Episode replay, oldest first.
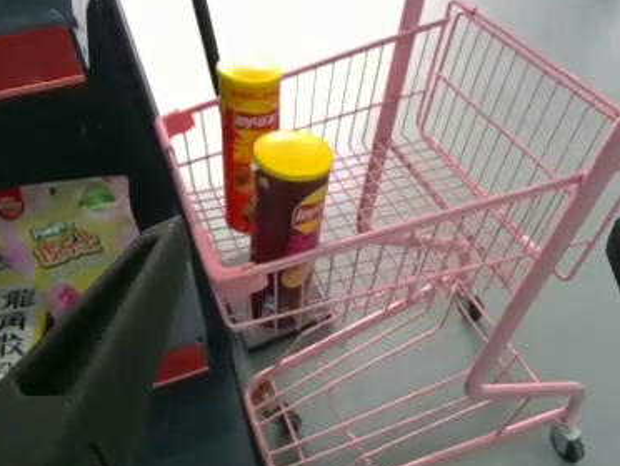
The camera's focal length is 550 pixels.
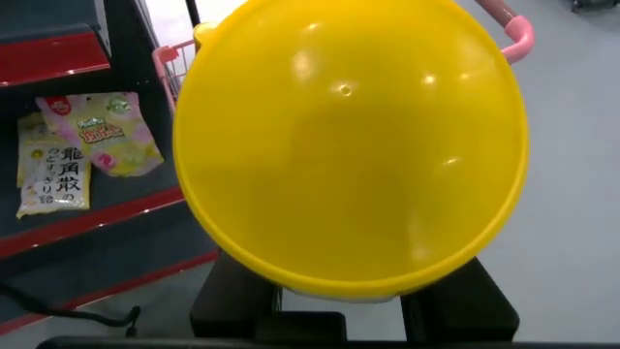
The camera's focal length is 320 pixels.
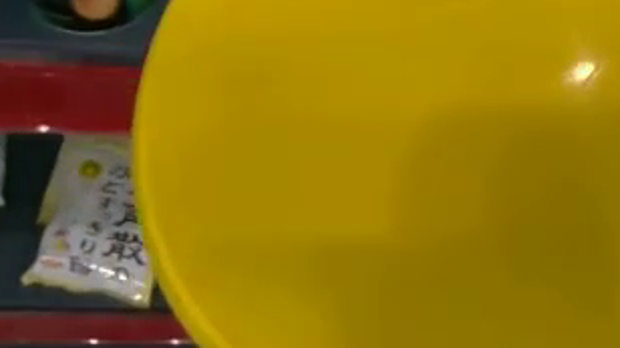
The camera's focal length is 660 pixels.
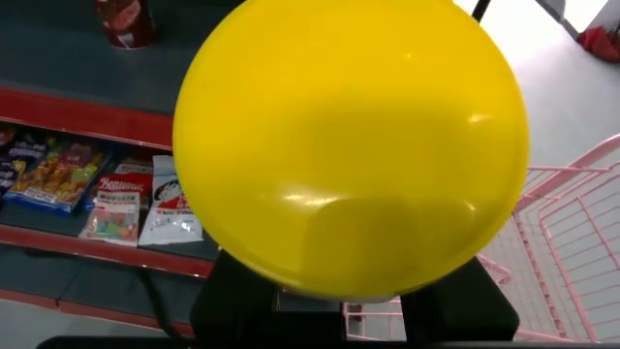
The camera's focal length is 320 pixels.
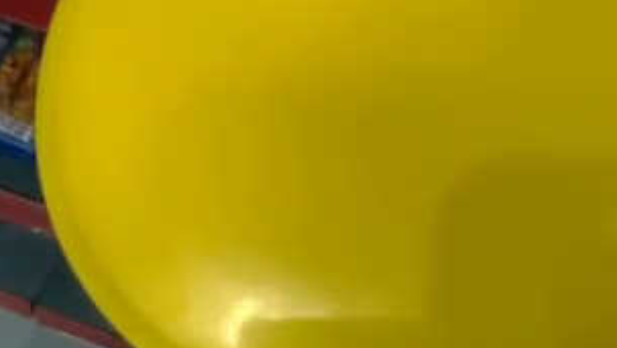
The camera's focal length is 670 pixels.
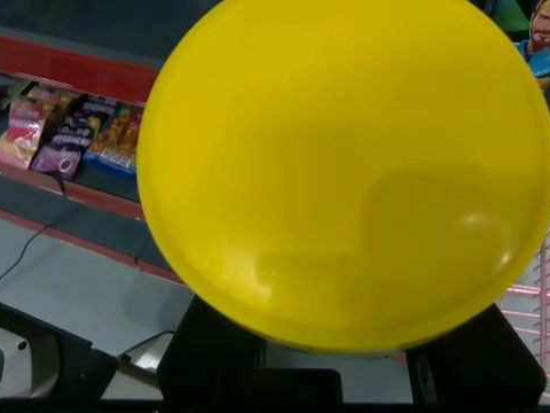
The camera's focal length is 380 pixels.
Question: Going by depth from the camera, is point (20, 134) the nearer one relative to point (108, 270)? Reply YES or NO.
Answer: YES

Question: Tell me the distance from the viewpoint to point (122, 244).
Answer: That's 1245 millimeters.

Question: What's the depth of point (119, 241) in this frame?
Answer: About 1249 millimeters.

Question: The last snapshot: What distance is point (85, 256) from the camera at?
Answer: Maybe 1321 millimeters.

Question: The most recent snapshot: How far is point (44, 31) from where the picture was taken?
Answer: 413 millimeters.

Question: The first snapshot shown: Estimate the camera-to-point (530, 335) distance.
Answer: Roughly 1301 millimeters.

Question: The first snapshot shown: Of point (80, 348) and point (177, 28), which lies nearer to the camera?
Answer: Point (80, 348), I think.

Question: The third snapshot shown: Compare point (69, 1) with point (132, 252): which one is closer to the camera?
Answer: That would be point (69, 1).

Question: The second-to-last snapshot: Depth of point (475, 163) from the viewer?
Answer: About 68 millimeters from the camera.

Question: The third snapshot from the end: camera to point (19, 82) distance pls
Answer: Looks like 384 millimeters.

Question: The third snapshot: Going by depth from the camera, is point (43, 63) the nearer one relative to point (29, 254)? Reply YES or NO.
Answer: YES

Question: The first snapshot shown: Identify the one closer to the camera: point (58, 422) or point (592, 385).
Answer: Point (58, 422), it seems.

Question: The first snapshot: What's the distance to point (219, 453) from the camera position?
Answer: The depth is 1028 millimeters.

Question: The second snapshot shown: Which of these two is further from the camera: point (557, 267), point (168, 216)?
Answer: point (557, 267)

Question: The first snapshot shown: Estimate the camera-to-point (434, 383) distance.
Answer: 1231 millimeters, roughly.

